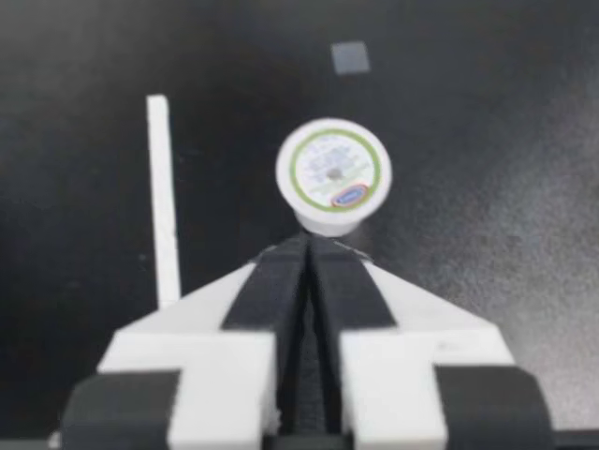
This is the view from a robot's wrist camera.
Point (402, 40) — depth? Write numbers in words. thirty centimetres
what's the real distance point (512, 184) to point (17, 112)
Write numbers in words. twenty-four centimetres
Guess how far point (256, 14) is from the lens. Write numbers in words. thirty centimetres
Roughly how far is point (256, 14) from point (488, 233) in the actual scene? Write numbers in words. sixteen centimetres
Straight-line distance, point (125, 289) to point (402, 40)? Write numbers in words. eighteen centimetres
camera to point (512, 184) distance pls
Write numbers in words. twenty-eight centimetres
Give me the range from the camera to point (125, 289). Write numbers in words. twenty-six centimetres
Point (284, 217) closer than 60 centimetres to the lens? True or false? true
